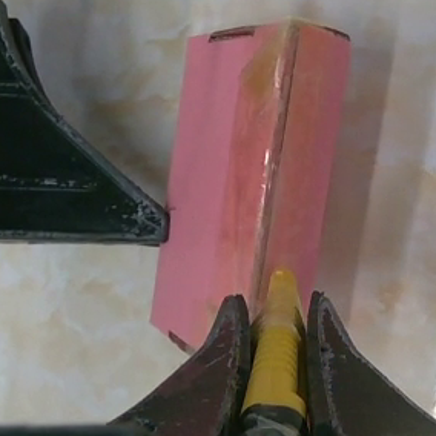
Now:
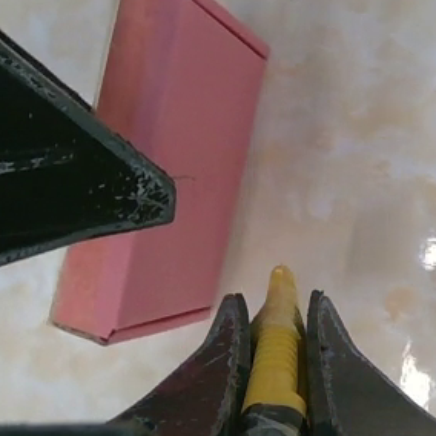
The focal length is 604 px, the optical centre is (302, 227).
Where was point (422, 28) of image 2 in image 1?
[410, 4]
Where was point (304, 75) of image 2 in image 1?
hidden
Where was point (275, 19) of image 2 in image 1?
[259, 1]
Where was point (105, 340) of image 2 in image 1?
moved
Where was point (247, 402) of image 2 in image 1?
on the gripper
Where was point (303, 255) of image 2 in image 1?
hidden
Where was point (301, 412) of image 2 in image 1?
on the gripper
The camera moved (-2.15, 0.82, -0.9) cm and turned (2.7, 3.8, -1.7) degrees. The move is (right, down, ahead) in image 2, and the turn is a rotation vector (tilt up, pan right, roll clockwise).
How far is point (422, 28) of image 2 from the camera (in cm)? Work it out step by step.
Same point in image 1: (410, 4)
Lens distortion: small
With the camera's turn undone = (410, 4) rotated by (-2.7, -3.8, 1.7) degrees = (374, 40)
Parallax in x = 374 - 422 = -48 px
Pixels from centre = 374 - 302 = 72 px
Depth = (focal length * move right - pixels from centre * move ahead) / parallax = (604 * (-2.15) - 72 * (-0.9)) / (-48) = (-1298.6 - (-64.8)) / (-48) = -1233.8 / (-48) = 25.7 cm
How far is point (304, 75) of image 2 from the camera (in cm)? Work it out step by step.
Same point in image 1: hidden, so can't triangulate
Depth by eye ≈ 27.3 cm
